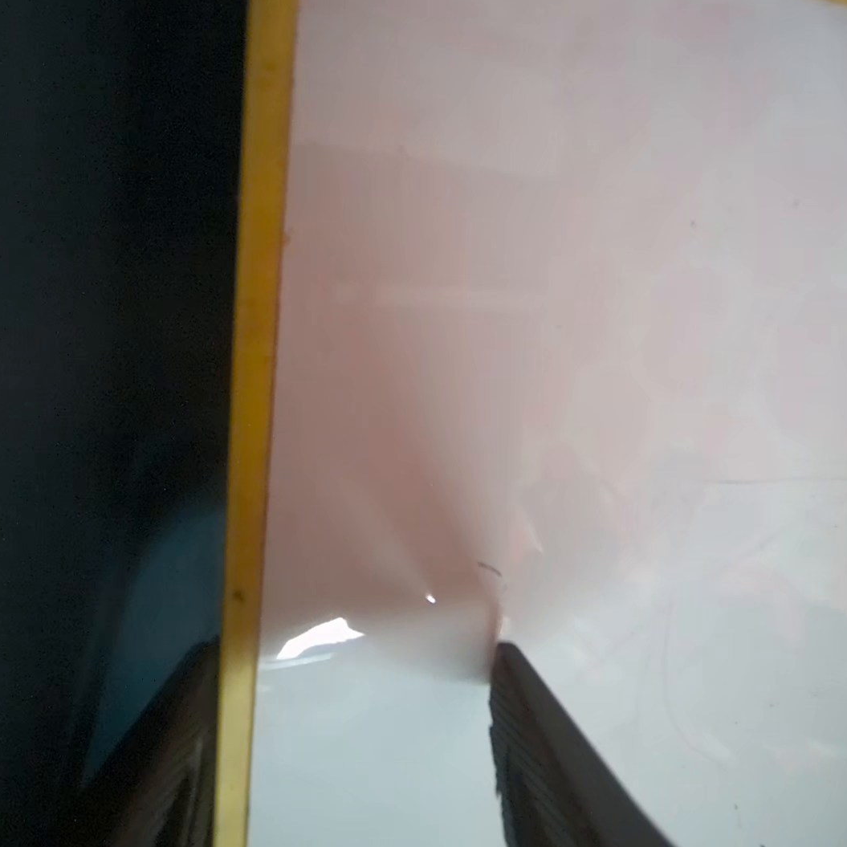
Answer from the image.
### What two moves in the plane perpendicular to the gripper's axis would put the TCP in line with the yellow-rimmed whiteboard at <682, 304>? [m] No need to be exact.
right 0.05 meters and up 0.06 meters

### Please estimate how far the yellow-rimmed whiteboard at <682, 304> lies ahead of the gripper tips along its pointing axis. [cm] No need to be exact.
2 centimeters

